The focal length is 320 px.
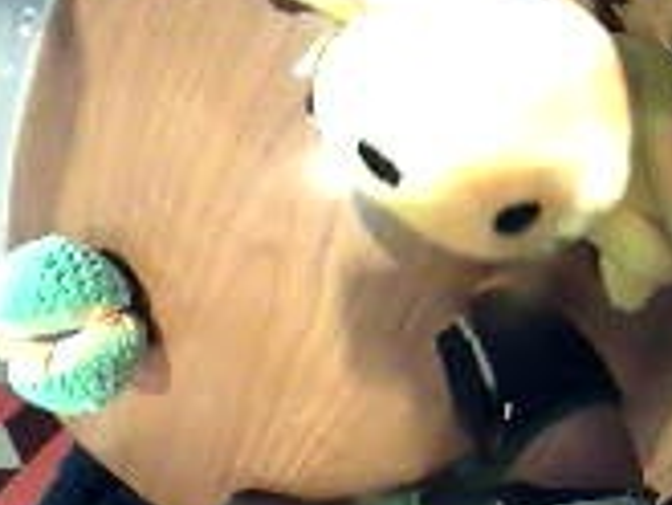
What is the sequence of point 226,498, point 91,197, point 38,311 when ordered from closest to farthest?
1. point 38,311
2. point 91,197
3. point 226,498

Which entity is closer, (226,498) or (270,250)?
(270,250)

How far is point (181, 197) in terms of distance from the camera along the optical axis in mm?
122

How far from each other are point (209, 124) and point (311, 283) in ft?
0.241

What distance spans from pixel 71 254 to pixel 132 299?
4.3cm

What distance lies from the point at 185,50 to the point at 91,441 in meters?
0.358

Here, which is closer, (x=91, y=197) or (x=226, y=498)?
(x=91, y=197)

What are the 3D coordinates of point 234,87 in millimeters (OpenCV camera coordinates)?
(-36, -62, 105)

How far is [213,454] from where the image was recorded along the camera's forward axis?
0.169m

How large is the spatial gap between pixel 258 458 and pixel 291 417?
48 millimetres

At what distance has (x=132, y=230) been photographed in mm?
133

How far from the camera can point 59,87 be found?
121mm

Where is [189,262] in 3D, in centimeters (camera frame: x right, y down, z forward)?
(-6.4, 0.4, 13.0)

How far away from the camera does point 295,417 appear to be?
0.464ft

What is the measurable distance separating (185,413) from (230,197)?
13.8cm

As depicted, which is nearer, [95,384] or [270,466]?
[95,384]

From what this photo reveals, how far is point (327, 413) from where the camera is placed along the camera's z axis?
13.6cm

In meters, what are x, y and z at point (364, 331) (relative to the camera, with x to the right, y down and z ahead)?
(0.011, 0.031, 0.120)

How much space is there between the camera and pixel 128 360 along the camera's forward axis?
12.2 cm

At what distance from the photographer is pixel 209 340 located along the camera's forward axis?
0.459ft

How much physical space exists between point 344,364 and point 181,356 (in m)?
0.088

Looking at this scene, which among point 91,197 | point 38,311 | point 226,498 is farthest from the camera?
point 226,498

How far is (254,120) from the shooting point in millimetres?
107
